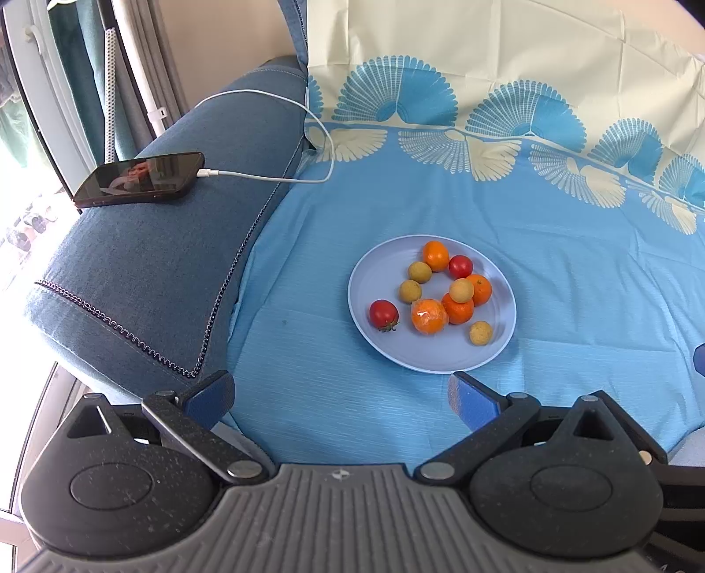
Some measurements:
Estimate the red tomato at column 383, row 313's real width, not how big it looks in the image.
I'd say 3.1 centimetres.
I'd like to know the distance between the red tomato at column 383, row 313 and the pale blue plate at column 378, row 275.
Straight line: 6.6 centimetres.
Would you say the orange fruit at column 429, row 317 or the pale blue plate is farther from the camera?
The pale blue plate is further.
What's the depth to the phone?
Estimated at 28.9 centimetres.
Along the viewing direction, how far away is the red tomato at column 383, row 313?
About 34.4 centimetres from the camera.
